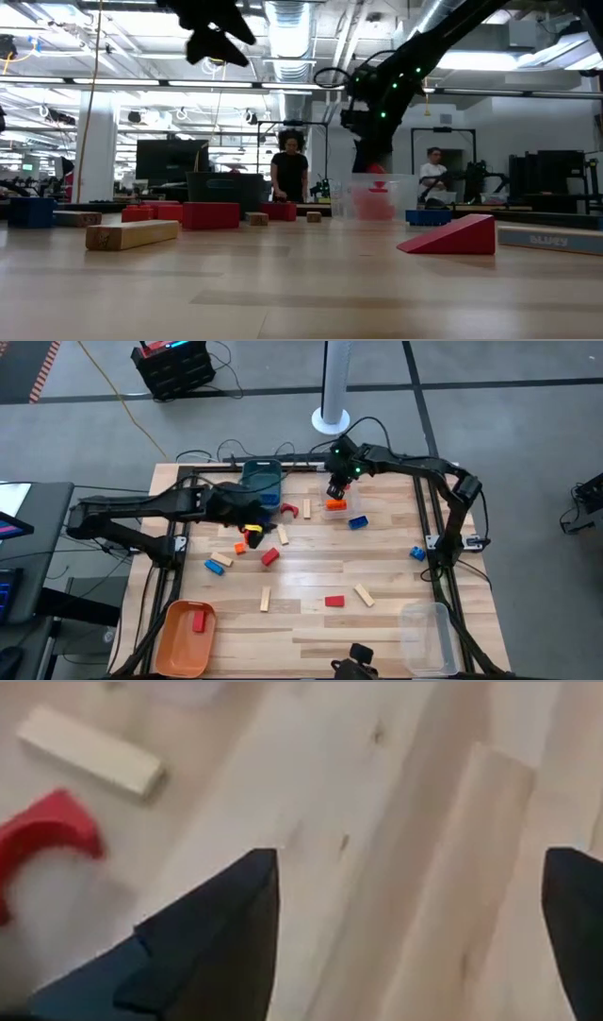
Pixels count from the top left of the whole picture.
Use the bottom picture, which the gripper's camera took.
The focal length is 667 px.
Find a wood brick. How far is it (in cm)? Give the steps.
Pixel: (93, 750)
Edges: (27, 718), (158, 785)
Size in the image = √((158 - 27)² + (785 - 718)²) = 147 px
Real size ≈ 7.9 cm
Distance = focal length · real size / size in the image = 667 · 7.9 / 147 = 35.8 cm
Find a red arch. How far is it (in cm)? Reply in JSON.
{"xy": [32, 843], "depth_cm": 32.5}
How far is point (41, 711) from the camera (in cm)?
35.9
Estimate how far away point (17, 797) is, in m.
0.347
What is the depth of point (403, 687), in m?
0.441
